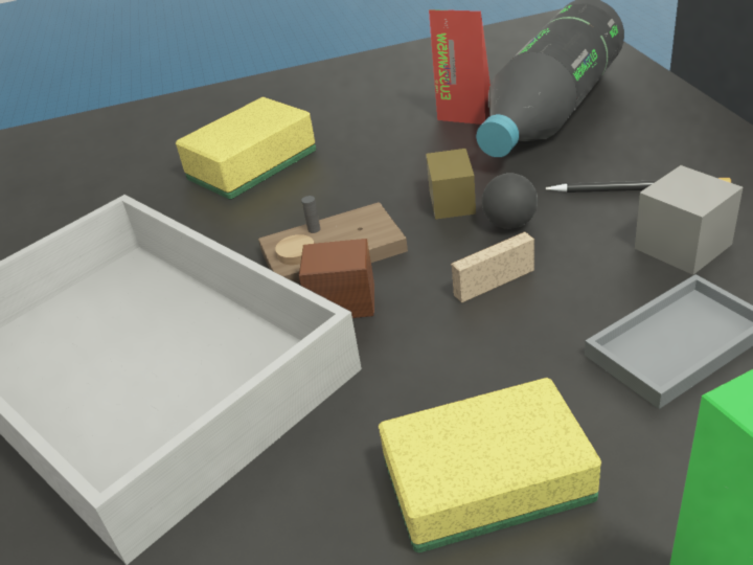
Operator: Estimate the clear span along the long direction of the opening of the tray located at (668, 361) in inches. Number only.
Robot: 3.4
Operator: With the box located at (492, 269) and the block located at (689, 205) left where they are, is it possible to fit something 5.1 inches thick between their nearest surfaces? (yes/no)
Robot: No.
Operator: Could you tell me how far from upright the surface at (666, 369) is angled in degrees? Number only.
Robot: 90
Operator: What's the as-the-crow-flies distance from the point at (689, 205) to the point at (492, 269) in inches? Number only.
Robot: 5.0
